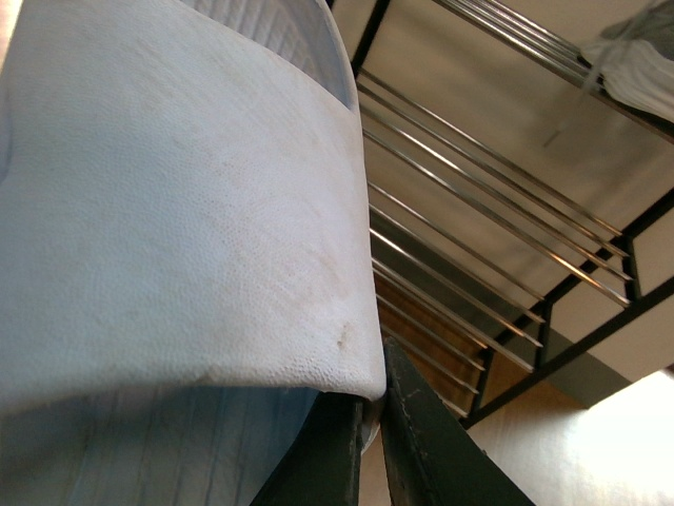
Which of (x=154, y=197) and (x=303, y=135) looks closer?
(x=154, y=197)

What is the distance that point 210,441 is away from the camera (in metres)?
0.11

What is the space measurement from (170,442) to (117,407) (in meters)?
0.02

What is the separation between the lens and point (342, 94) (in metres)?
0.11

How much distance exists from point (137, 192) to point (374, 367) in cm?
5.0

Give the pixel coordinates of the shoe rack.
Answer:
(495, 200)

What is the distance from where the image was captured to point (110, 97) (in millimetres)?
68

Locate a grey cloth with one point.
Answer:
(636, 59)

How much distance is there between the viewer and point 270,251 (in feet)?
0.22

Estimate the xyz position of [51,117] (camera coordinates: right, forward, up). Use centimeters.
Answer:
(-4.6, 6.7, 2.3)

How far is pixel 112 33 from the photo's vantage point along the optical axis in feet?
0.24

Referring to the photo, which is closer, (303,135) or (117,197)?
(117,197)

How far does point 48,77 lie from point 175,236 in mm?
39

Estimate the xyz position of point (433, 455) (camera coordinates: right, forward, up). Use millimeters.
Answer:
(15, 64, -30)

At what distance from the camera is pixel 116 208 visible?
6.2 cm

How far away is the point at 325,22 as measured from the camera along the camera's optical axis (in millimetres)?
117

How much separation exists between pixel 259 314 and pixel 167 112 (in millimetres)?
37

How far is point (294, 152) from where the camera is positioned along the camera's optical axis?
0.264ft

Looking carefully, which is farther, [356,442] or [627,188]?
[627,188]
